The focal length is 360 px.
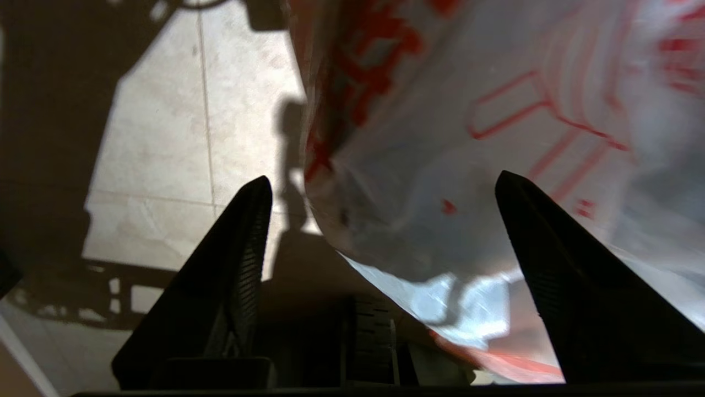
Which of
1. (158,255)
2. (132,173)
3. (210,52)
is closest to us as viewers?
(210,52)

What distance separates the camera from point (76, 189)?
455 mm

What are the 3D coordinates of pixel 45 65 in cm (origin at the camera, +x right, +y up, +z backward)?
(-31.0, 13.7, -36.3)

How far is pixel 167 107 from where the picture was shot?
1.285 feet

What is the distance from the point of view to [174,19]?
33.9 centimetres

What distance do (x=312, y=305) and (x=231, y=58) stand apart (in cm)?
39.8

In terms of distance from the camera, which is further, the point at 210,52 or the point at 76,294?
the point at 76,294

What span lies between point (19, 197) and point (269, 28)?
40.0 cm

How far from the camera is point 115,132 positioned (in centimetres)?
40.9

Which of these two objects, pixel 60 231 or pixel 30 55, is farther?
pixel 60 231

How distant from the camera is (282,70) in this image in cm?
37.1

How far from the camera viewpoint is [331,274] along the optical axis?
1.820 feet

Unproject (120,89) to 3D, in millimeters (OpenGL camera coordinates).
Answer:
(-245, 118, -379)

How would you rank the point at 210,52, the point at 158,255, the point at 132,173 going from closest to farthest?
the point at 210,52, the point at 132,173, the point at 158,255

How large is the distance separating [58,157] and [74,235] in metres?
0.131

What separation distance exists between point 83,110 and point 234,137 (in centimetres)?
16.1

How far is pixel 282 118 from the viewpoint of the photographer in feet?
1.319

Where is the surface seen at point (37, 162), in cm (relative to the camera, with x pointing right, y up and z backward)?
(-37.7, 4.6, -43.0)

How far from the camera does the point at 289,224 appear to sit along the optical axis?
49.5 cm

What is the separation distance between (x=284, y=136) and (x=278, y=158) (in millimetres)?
31

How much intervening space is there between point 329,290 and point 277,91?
1.066ft

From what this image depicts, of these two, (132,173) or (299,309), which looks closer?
(132,173)

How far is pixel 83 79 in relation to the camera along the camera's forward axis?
372 millimetres
